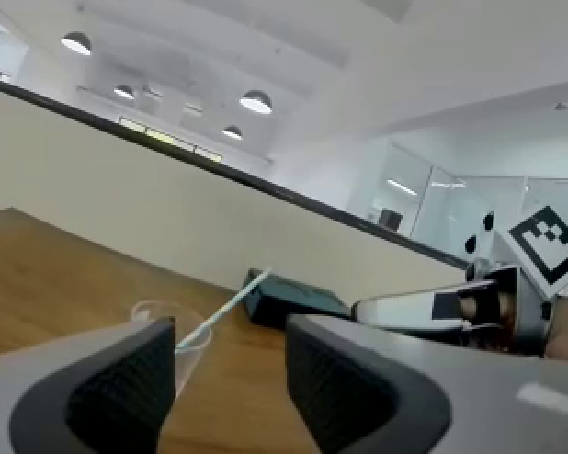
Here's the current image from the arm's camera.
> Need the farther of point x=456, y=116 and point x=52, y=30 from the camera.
Point x=52, y=30.
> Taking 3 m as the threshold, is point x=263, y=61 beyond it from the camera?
Yes.
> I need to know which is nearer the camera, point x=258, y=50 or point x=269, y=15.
Point x=269, y=15.
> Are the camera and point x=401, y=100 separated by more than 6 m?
No.
